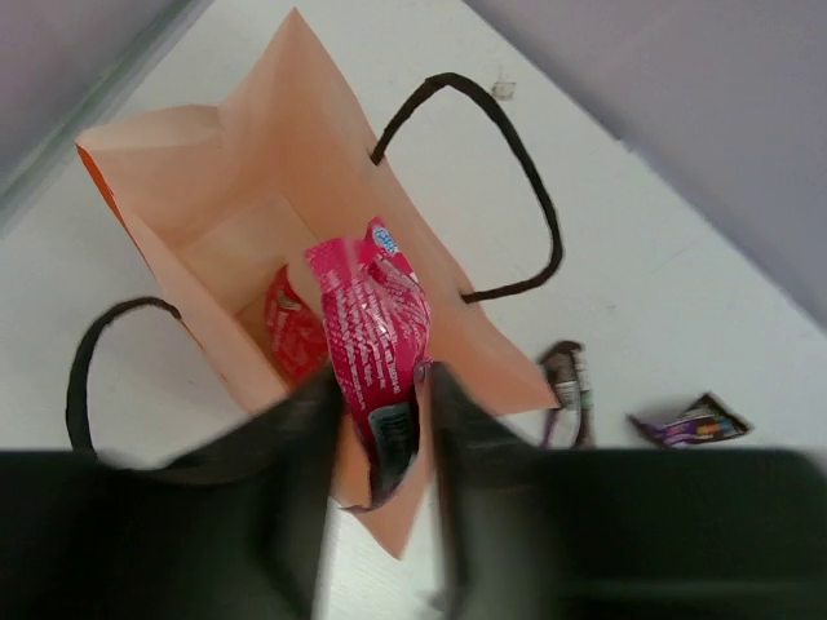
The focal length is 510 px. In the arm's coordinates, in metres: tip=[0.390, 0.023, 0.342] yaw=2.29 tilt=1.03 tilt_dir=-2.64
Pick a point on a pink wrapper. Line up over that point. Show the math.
Pink wrapper: at (376, 324)
Where the gripper would land: (385, 371)
Offset right in the image: about -0.012 m
Offset up in the image: about 0.011 m
Image right, in the arm's axes = (cos(yaw), sin(yaw)) = (cos(2.29), sin(2.29)) = (-0.659, 0.752)
Image up, in the arm's axes = (-sin(yaw), cos(yaw)) = (-0.752, -0.659)
Move = offset right * image right + offset up * image up = -0.012 * (-0.659, 0.752) + 0.011 * (-0.752, -0.659) = (0.000, -0.016) m
New position = tip + move = (0.390, 0.023) + (0.000, -0.016) = (0.390, 0.007) m
Length of the move = sqrt(0.000^2 + (-0.016)^2) = 0.016 m
Lined up before the move (within 0.02 m)? 0.016 < 0.02, so yes
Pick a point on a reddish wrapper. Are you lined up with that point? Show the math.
Reddish wrapper: at (295, 339)
Where the gripper would land: (385, 371)
Offset right in the image: about 0.008 m (measured parallel to the ground, though from here the point appears left of the landing spot)
Offset up in the image: about 0.025 m
Image right, in the arm's axes = (cos(yaw), sin(yaw)) = (cos(2.29), sin(2.29)) = (-0.659, 0.752)
Image up, in the arm's axes = (-sin(yaw), cos(yaw)) = (-0.752, -0.659)
Move = offset right * image right + offset up * image up = 0.008 * (-0.659, 0.752) + 0.025 * (-0.752, -0.659) = (-0.024, -0.010) m
New position = tip + move = (0.390, 0.023) + (-0.024, -0.010) = (0.366, 0.013) m
Length of the move = sqrt((-0.024)^2 + (-0.010)^2) = 0.026 m
Lined up (within 0.02 m)? 0.026 >= 0.02, so no
